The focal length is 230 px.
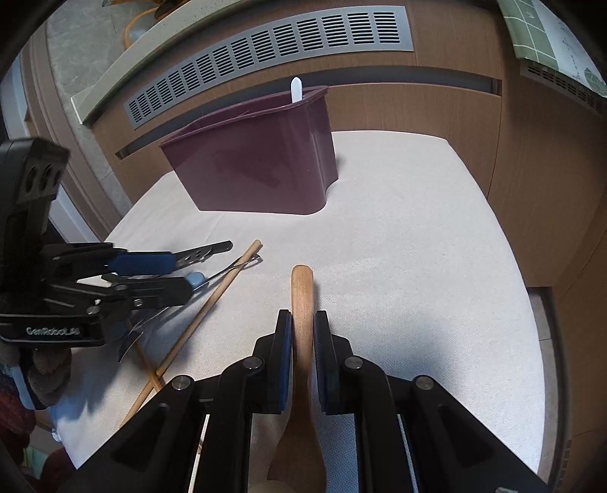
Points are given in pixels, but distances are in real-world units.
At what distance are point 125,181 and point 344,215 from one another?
27.03 inches

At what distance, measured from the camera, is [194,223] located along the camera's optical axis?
265 mm

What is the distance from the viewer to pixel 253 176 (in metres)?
0.205

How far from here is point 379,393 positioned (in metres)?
0.062

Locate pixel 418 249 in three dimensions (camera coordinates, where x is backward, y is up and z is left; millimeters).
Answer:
(-162, 6, -88)

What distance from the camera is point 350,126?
1.099 ft

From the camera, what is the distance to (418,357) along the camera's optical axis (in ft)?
0.367

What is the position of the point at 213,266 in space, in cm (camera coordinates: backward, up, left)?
(-20.4, -0.8, 8.2)

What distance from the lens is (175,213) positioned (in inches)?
11.87

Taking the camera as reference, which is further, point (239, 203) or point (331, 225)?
point (239, 203)

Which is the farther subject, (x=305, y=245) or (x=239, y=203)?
(x=239, y=203)

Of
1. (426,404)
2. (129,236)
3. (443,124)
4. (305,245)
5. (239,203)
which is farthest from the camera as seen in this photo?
(129,236)

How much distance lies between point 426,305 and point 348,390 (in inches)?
3.45

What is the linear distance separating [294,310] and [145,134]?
57.0 centimetres

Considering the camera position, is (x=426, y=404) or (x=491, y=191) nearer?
(x=426, y=404)

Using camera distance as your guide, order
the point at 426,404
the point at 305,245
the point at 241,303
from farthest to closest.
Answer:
1. the point at 305,245
2. the point at 241,303
3. the point at 426,404

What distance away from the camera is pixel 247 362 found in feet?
0.258

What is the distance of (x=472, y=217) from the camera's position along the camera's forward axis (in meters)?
0.169

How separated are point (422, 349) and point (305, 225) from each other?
0.141m

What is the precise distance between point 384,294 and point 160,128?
1.802 feet

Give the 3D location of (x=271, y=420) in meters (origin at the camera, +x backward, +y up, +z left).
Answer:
(-0.106, -0.090, 0.017)

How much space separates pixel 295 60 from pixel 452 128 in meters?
0.268

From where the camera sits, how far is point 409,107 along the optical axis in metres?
0.278
